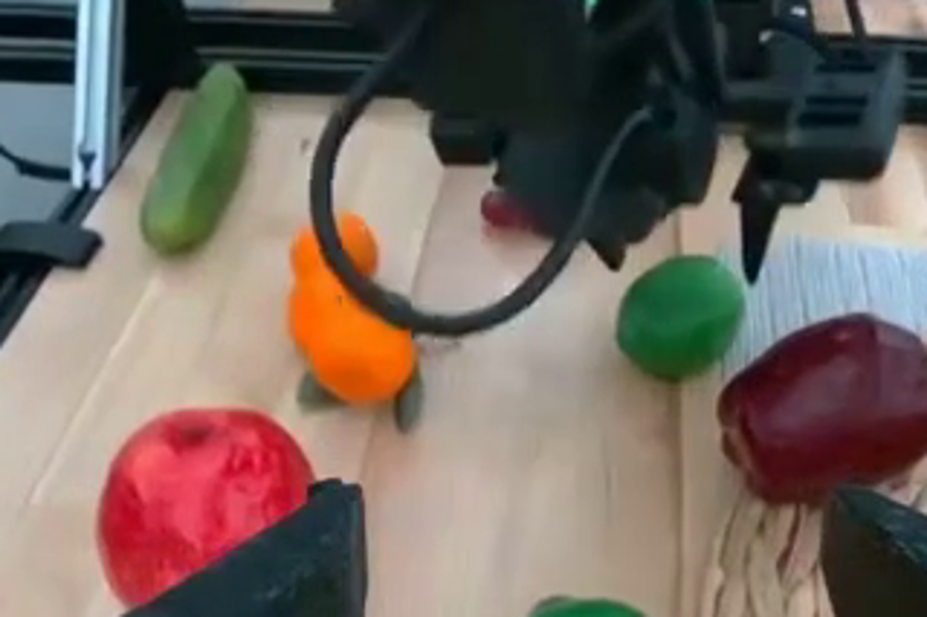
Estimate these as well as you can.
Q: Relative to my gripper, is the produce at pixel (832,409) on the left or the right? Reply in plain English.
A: Right, no doubt.
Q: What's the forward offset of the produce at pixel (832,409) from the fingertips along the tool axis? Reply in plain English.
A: 0.223 m more.
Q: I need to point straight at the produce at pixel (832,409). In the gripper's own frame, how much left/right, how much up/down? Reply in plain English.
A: Move 0.104 m to the right and 0.084 m down.
